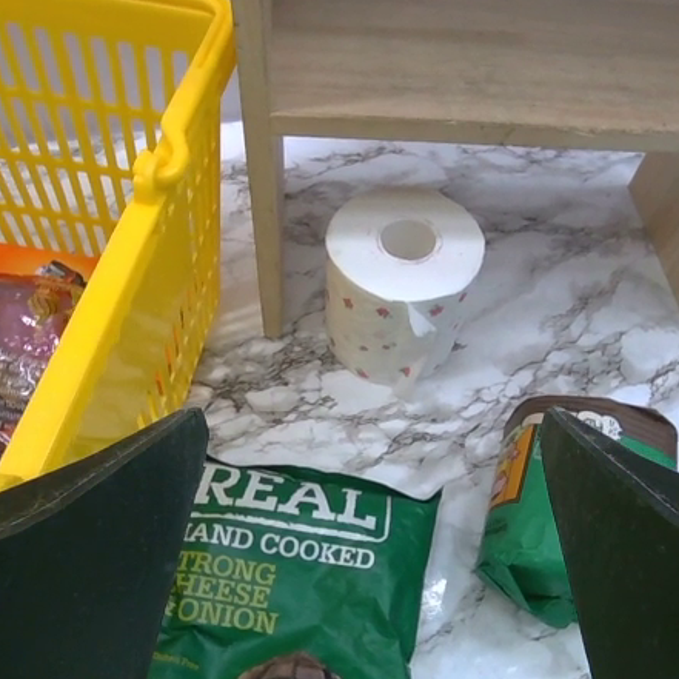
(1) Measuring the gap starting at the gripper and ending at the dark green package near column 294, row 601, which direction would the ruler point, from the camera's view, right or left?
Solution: left
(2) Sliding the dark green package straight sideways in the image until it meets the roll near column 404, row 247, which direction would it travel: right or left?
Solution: right
